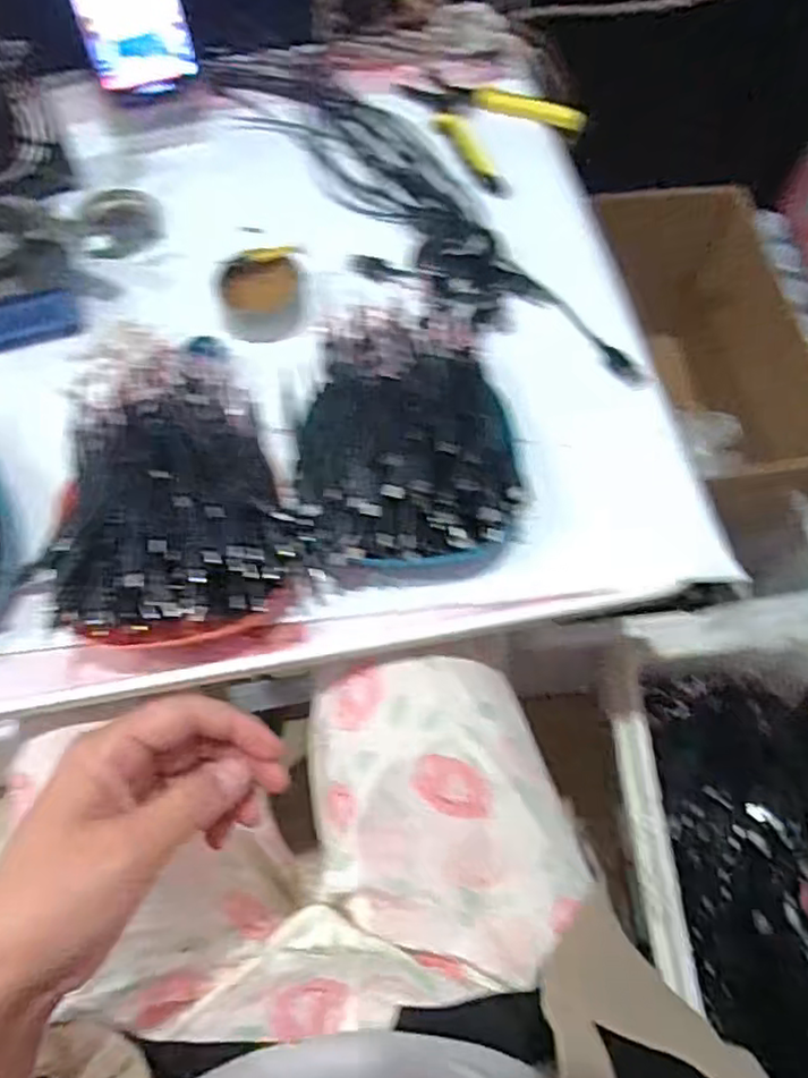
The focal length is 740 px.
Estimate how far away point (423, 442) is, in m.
0.432
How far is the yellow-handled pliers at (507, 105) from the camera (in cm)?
62.9
